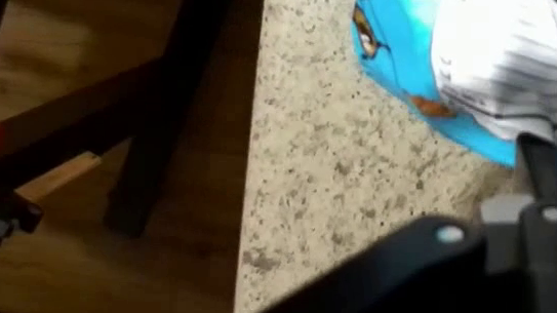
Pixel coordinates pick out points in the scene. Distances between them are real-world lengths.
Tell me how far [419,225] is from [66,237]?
1446 mm

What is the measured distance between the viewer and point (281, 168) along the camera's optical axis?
0.475 m

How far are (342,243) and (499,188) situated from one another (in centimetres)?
10.5

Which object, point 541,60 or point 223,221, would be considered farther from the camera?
point 223,221

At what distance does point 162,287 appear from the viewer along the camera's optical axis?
1490mm

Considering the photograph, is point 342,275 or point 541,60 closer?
point 342,275

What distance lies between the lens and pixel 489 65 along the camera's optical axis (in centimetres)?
15.0

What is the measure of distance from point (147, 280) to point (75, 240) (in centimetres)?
15.1

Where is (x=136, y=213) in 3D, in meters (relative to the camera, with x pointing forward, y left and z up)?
(1.425, 0.245, -0.100)

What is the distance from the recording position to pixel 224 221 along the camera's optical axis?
4.694ft

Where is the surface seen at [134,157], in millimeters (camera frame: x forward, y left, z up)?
(1394, 245, 1)

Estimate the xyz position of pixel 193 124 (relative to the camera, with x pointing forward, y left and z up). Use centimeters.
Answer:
(139.7, 14.7, 5.9)

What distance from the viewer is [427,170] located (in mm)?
452

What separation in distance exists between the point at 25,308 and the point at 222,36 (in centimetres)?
65.1

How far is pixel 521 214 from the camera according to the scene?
0.125 meters

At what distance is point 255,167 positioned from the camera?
0.480 meters

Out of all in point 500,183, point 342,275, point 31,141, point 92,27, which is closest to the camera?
point 342,275

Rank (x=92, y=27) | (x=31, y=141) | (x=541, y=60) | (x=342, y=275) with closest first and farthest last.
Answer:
(x=342, y=275)
(x=541, y=60)
(x=31, y=141)
(x=92, y=27)

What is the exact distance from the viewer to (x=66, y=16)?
4.622 feet

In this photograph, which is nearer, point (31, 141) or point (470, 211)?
point (470, 211)

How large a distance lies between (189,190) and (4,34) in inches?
16.92

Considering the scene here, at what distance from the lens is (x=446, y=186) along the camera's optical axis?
452mm

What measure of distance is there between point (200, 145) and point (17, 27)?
385mm
